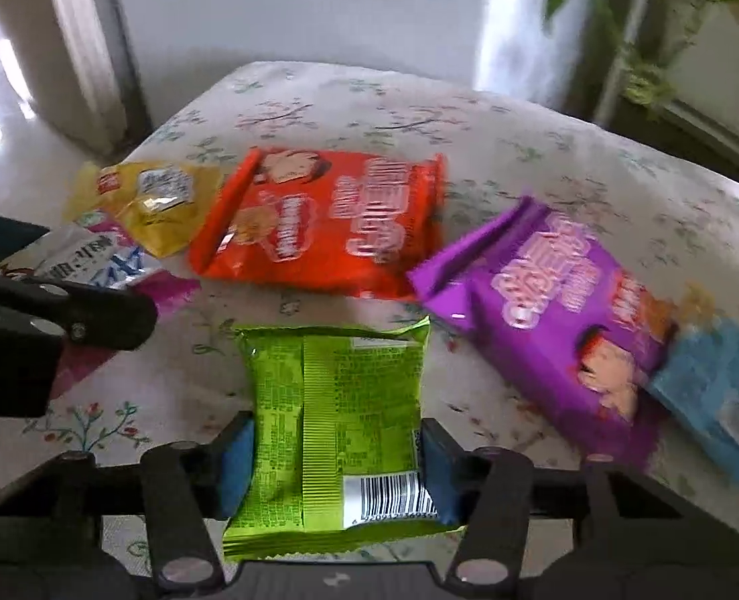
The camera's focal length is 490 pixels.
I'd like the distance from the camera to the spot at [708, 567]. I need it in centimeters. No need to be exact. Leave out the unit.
5

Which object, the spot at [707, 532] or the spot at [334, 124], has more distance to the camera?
spot at [334, 124]

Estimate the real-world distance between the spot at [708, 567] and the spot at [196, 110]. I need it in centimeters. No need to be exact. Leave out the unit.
35

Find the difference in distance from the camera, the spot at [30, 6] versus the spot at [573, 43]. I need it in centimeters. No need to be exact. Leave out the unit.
8

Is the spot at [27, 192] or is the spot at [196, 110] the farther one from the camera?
spot at [27, 192]

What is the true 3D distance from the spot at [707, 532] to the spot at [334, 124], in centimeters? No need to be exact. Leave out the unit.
29

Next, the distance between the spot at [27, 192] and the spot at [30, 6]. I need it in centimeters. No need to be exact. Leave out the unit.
32

